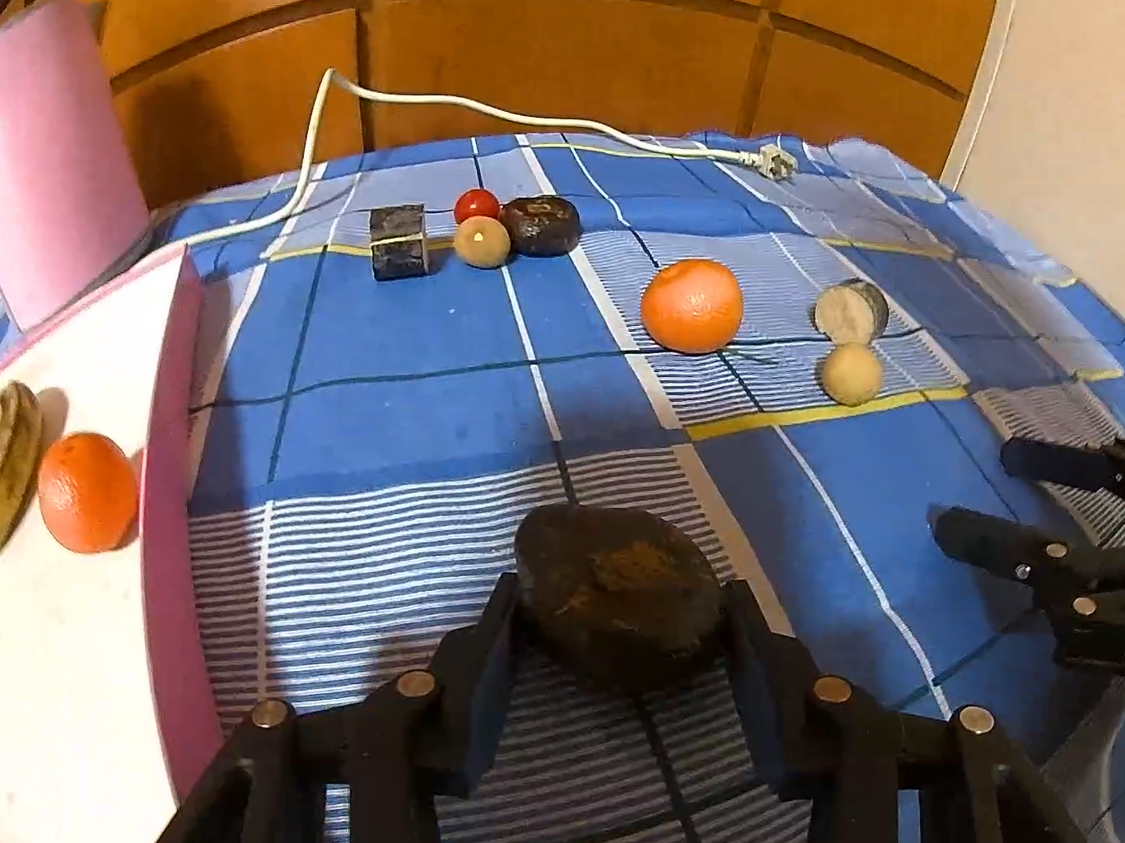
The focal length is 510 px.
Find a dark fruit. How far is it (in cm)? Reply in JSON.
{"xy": [618, 595], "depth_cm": 10.2}
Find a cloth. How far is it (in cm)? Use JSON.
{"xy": [396, 418], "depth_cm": 15.7}
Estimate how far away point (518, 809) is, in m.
0.087
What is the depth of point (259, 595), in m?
0.108
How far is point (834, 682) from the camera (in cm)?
8.0
